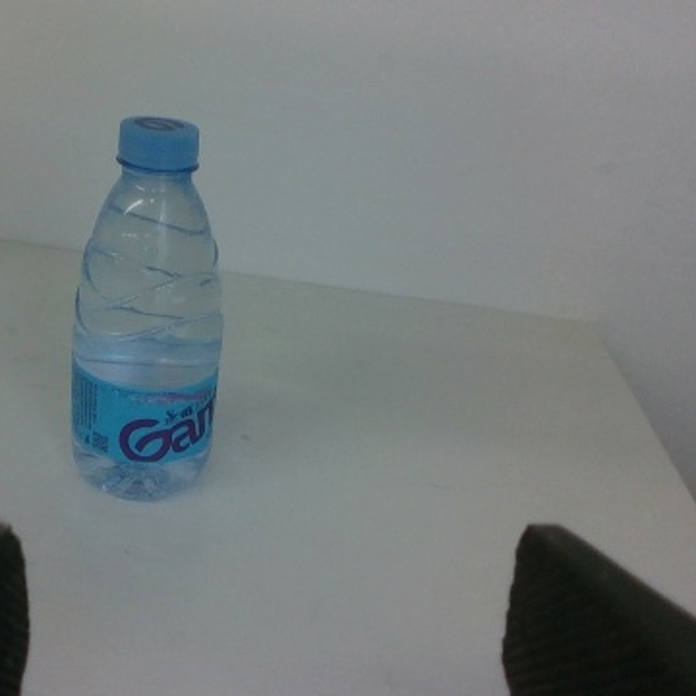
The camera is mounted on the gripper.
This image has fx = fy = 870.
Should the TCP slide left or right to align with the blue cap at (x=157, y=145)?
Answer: Left.
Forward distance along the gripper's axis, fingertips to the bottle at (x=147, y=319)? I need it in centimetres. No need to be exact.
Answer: Around 24 centimetres.
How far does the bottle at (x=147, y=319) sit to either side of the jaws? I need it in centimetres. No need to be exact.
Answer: Left: 4 centimetres.
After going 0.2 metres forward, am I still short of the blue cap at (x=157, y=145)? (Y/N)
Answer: Y.
